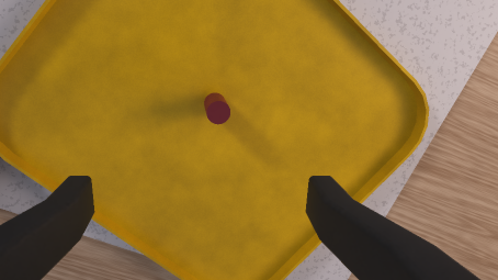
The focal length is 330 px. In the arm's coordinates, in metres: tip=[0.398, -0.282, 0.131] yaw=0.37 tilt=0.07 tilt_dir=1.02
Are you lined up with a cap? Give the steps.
Cap: at (216, 108)
Spot straight below the gripper: (190, 106)
Error right in the picture ~ 0.019 m
Error up in the picture ~ 0.007 m
Picture right, in the arm's axes = (cos(yaw), sin(yaw)) = (cos(0.37), sin(0.37)) = (0.932, 0.362)
Picture up, in the arm's axes = (-sin(yaw), cos(yaw)) = (-0.362, 0.932)
Move = error right * picture right + error up * picture up = 0.019 * (0.932, 0.362) + 0.007 * (-0.362, 0.932) = (0.015, 0.013) m
New position = tip + move = (0.398, -0.282) + (0.015, 0.013) = (0.413, -0.269) m
Length of the move = sqrt(0.015**2 + 0.013**2) = 0.01985 m
Lined up (within 0.02 m)? 0.01985 < 0.02, so yes
